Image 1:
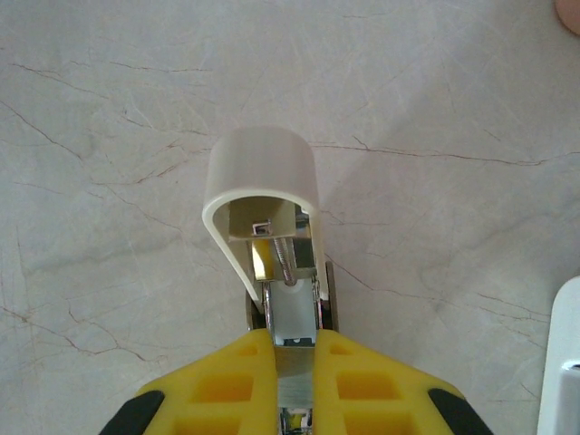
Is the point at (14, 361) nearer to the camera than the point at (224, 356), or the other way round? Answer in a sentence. It looks like the point at (224, 356) is nearer.
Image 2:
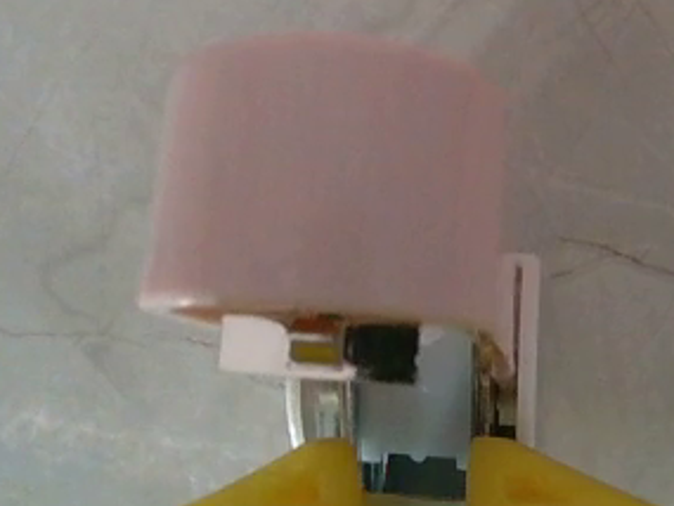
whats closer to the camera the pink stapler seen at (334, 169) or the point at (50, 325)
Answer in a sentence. The closer one is the pink stapler seen at (334, 169).
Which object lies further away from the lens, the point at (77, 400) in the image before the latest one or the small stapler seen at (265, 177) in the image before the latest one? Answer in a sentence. My answer is the point at (77, 400) in the image before the latest one.
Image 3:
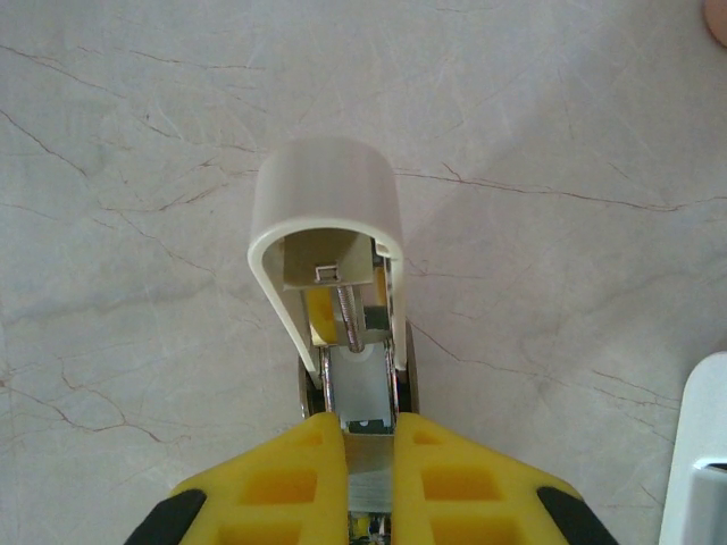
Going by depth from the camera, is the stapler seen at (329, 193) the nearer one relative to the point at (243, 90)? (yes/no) Yes
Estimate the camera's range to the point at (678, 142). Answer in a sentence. The point at (678, 142) sits about 5.0 inches away.
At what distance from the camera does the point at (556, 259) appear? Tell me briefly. About 4.9 inches from the camera.
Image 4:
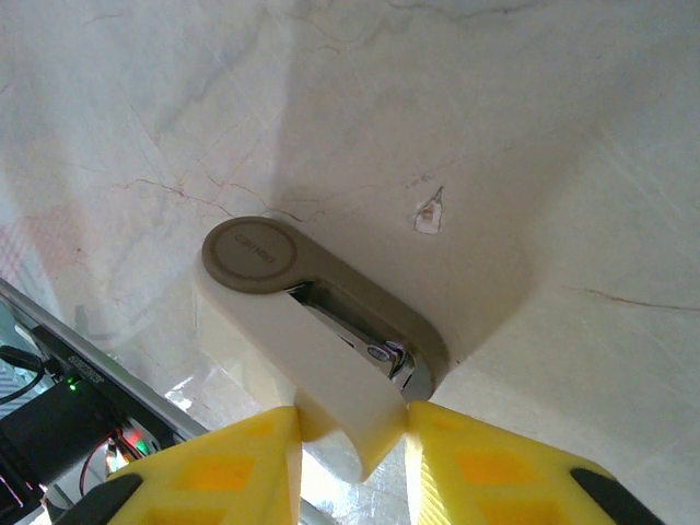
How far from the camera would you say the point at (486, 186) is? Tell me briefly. 3.1 inches from the camera.
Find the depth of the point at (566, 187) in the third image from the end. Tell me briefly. 4.6 inches.
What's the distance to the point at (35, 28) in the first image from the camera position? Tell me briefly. About 6.0 inches from the camera.
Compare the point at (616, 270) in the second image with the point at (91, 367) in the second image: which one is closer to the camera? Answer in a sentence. Pretty sure it's the point at (616, 270) in the second image.
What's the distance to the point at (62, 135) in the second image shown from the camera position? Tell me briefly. Roughly 5.2 inches from the viewpoint.
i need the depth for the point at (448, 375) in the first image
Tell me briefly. 4.7 inches or so.
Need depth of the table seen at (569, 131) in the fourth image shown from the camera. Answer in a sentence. I'd estimate 2.6 inches.
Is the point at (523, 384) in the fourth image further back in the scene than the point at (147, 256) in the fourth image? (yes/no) No
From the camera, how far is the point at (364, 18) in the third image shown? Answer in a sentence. Its depth is about 5.4 inches.
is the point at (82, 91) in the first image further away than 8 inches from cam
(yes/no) No
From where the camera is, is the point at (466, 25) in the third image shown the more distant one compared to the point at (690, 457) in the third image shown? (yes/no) Yes
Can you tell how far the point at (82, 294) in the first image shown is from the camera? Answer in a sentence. The depth is 5.4 inches.
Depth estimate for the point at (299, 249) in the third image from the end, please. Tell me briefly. About 2.0 inches.
